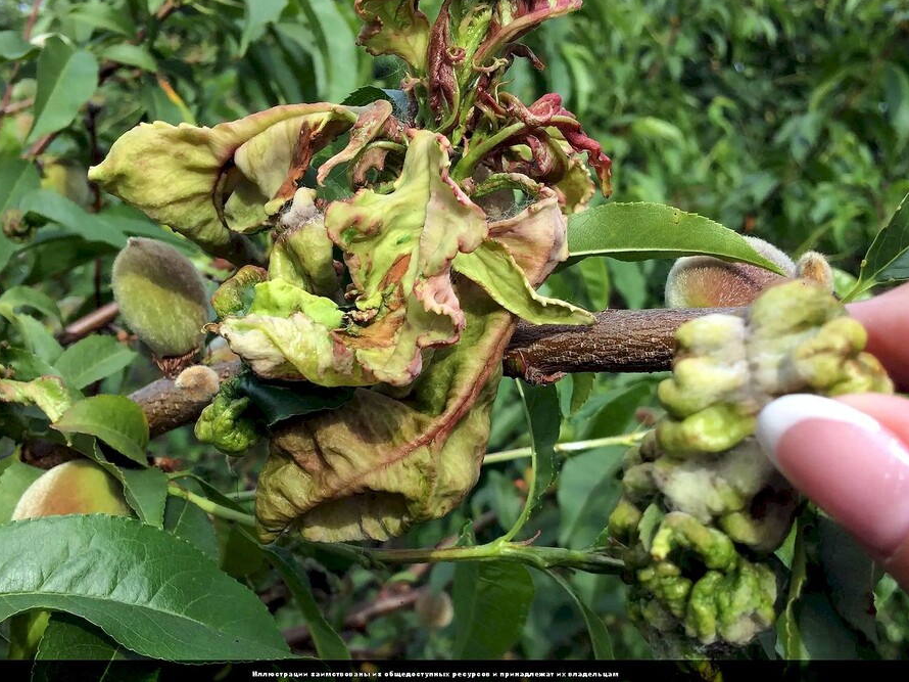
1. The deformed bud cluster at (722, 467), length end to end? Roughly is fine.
about 4cm
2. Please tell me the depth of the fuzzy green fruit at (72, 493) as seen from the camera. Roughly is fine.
about 15cm
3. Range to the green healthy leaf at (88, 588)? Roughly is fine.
about 13cm
